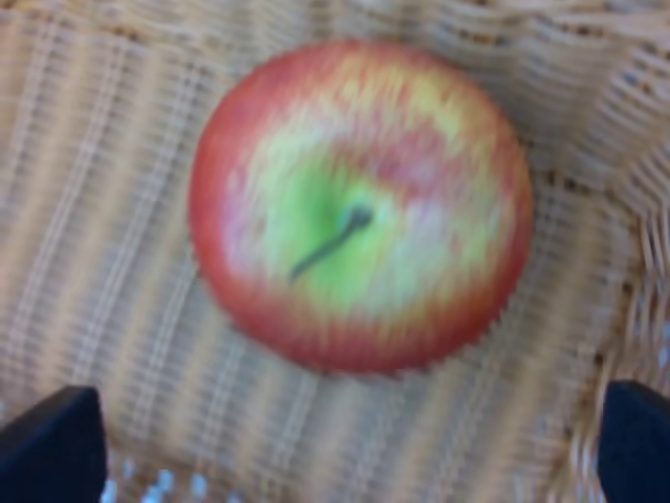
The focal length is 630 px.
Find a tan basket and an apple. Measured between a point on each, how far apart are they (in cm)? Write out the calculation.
Tan basket: pixel (112, 84), depth ≈ 20.5 cm
Apple: pixel (361, 194), depth ≈ 12.3 cm
Difference in the image plane ≈ 8.8 cm
Depth difference = 20.5 - 12.3 = 8.2 cm
Distance = sqrt(difference in the image plane^2 + depth difference^2) = sqrt(8.8^2 + 8.2^2) = 12.0 cm
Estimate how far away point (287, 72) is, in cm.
12.6
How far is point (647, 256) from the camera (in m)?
0.187
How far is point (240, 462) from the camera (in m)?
0.203
